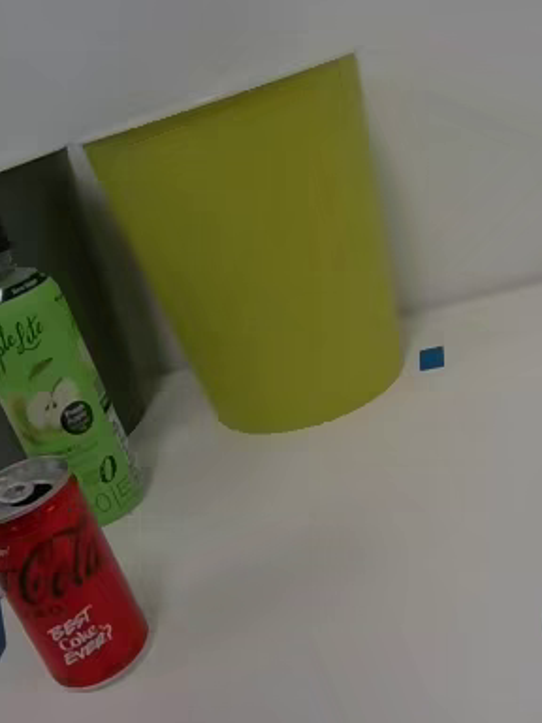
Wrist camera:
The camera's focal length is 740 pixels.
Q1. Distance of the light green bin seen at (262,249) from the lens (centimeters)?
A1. 47.0 centimeters

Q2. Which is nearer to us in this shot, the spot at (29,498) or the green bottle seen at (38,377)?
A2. the spot at (29,498)

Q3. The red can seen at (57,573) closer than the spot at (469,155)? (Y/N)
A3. Y

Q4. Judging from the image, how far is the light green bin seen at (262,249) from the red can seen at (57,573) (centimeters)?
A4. 23.8 centimeters

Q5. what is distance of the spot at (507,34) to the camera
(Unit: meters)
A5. 0.559 meters

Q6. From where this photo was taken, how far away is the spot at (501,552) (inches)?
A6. 13.8 inches

